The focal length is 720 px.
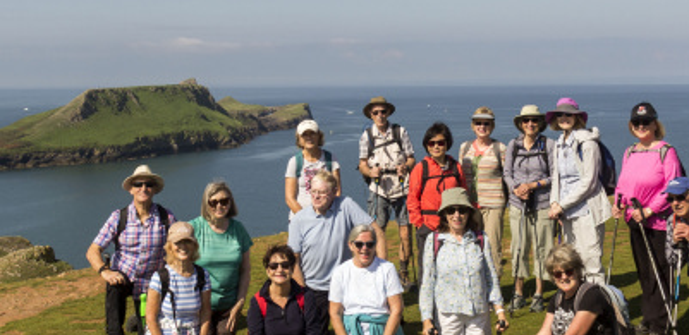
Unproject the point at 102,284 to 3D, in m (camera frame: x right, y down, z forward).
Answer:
(-5.60, 2.72, 16.82)

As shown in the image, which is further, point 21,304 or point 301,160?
point 21,304

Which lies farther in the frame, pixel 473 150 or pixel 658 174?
pixel 473 150

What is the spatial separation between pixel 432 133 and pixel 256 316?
148 inches

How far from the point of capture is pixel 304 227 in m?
9.03

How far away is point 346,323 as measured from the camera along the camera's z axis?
8066 mm

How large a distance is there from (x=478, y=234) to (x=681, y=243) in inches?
87.1

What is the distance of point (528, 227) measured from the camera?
11290 millimetres

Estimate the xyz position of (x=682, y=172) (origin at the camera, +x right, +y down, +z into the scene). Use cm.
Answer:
(410, 7, 868)

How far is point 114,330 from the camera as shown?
380 inches

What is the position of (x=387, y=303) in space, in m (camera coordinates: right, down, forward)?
(0.48, 1.50, 7.96)

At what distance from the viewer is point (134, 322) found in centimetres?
1024

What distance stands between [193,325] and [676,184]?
18.3ft

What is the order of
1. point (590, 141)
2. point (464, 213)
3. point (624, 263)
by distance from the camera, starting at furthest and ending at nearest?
point (624, 263)
point (590, 141)
point (464, 213)

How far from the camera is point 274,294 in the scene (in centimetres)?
805

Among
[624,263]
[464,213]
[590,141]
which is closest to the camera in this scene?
[464,213]

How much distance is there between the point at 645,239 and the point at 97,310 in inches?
395

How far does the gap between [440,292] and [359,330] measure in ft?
3.23

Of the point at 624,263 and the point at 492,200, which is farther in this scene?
the point at 624,263

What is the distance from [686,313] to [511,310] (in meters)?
2.49

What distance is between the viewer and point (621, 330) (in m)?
7.33

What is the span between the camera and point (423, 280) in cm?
806

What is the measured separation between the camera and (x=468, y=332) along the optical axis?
26.6 feet
